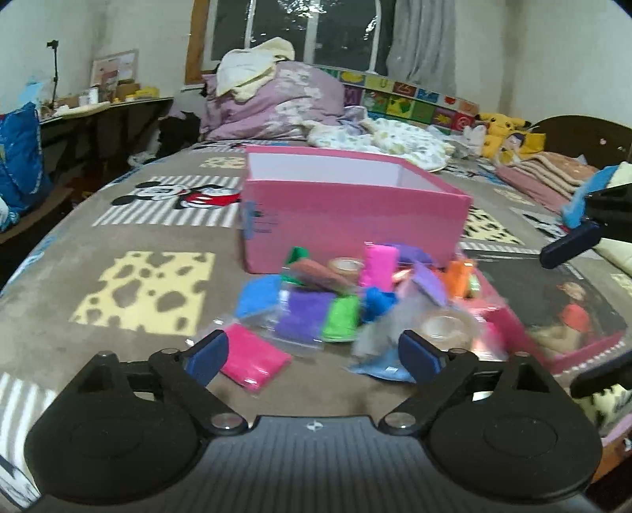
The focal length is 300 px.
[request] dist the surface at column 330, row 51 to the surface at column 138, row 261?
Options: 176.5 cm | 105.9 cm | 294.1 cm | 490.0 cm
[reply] 176.5 cm
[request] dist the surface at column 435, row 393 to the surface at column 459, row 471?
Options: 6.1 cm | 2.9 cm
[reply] 2.9 cm
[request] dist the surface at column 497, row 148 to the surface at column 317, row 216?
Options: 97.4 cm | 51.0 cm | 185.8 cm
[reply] 185.8 cm
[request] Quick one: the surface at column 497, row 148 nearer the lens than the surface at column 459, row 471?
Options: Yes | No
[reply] No
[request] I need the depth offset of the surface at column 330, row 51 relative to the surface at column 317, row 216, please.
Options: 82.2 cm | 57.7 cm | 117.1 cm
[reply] 117.1 cm
